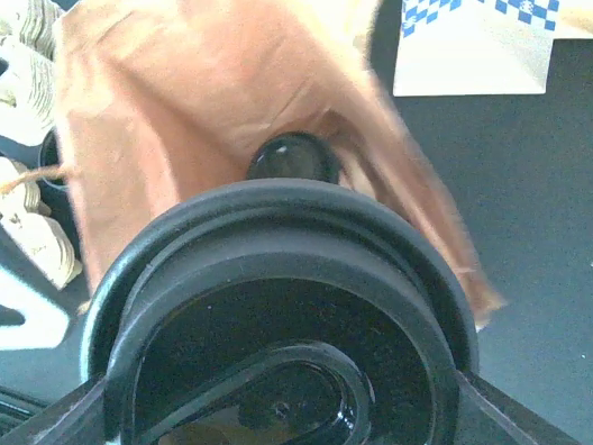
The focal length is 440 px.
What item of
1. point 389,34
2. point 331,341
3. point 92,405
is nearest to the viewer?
point 92,405

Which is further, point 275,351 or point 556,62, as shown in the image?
point 556,62

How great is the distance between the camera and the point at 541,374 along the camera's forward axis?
403mm

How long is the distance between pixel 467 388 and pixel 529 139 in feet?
1.468

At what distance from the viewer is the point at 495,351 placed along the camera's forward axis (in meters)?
0.418

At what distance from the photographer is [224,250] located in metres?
0.083

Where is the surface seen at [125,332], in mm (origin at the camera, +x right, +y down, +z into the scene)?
(-32, 20, 79)

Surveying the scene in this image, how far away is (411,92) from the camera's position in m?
0.502

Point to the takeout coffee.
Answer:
(295, 159)

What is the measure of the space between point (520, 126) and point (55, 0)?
747 millimetres

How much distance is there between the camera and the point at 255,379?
87mm

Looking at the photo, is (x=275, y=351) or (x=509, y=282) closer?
(x=275, y=351)

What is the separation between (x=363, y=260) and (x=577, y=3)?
0.473 meters

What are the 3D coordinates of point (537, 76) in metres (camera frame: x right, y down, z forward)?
(0.237, -0.143, 0.449)

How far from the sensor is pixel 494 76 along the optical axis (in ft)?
1.530

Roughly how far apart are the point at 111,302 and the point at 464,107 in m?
0.472

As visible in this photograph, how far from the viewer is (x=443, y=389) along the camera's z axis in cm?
8.2

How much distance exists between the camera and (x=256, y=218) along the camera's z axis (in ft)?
0.298
